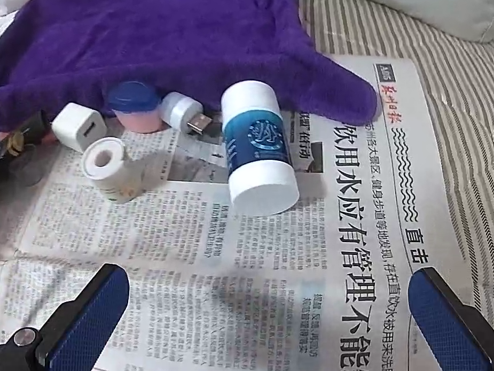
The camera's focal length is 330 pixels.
> Were the small white bottle at (111,168) swapped with the USB adapter, would the small white bottle at (111,168) move toward the right side of the frame? Answer in JSON.
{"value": "yes"}
> Would it be wrong to say the blue lid is in the left half of the picture? Answer in JSON.
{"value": "no"}
> Should a gripper that must stay clear of the white charger cube at (79,125) avoid moving right from the USB adapter, as seen by the camera? Answer in JSON.
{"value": "no"}
> Suppose the photo fades out column by column, beginning on the left. Is the blue lid gone before the middle of the picture? Answer in JSON.
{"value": "yes"}
> If you stuck a marker halfway between the white-and-blue bottle at (258,149) and the white charger cube at (79,125), which side of the marker would the white-and-blue bottle at (258,149) be on, right or left? Answer in JSON.
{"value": "right"}
